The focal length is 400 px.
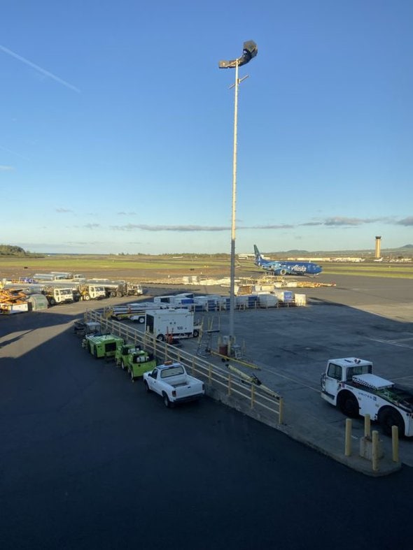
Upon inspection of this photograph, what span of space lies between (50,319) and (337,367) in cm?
3373

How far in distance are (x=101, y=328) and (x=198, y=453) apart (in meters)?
22.5

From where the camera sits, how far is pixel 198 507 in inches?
389

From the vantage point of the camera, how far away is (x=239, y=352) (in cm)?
2567

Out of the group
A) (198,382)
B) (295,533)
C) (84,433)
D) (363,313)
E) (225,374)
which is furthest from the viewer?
(363,313)

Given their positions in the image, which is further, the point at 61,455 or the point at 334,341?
the point at 334,341

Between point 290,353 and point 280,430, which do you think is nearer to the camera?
point 280,430

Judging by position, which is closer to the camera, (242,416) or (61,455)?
(61,455)

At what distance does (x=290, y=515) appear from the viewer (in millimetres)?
9547

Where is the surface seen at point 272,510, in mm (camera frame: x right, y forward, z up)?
(1612, 9719, -5748)

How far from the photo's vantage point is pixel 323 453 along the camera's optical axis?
12797 millimetres

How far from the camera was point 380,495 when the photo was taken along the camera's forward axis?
10414 millimetres

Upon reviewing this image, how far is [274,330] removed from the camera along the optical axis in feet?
118

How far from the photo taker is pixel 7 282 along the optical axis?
67.0 metres

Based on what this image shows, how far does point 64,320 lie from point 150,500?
112 feet

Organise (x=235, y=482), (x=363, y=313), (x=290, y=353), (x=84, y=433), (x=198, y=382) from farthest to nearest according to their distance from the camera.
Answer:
(x=363, y=313), (x=290, y=353), (x=198, y=382), (x=84, y=433), (x=235, y=482)

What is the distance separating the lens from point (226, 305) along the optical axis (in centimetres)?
4984

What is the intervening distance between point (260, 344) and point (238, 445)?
16.5 metres

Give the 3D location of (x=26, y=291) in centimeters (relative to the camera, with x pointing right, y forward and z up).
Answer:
(-2562, 5669, -239)

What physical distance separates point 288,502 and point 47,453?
782 cm

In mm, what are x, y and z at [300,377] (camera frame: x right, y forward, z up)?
(5075, 21500, -5509)

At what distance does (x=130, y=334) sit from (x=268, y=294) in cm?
2539

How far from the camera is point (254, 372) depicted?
72.5ft
